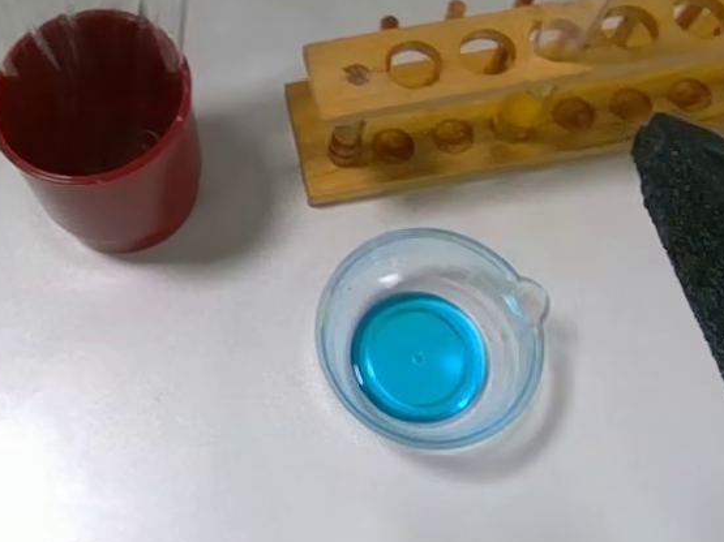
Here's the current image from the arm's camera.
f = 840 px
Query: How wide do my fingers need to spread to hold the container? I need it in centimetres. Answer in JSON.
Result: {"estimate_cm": 9.8}
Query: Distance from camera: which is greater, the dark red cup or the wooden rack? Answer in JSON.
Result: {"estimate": "dark red cup"}
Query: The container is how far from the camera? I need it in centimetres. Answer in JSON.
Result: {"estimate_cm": 37.2}
